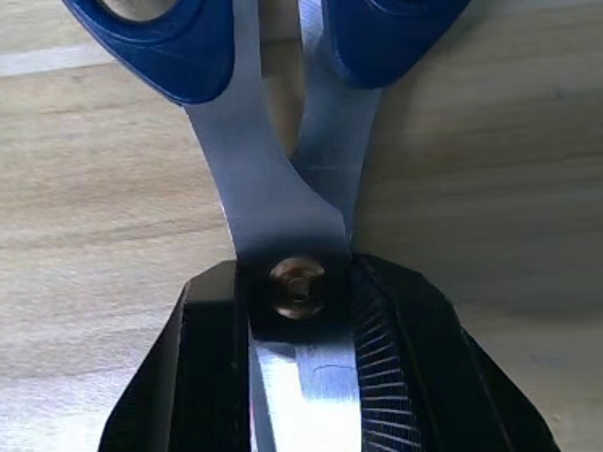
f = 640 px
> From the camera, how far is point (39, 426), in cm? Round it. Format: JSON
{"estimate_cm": 12}
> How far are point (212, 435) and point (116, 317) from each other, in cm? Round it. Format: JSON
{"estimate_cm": 6}
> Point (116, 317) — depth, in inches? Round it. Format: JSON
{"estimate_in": 5}
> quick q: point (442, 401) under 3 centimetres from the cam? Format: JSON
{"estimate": false}
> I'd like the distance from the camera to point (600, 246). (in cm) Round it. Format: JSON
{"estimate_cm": 11}
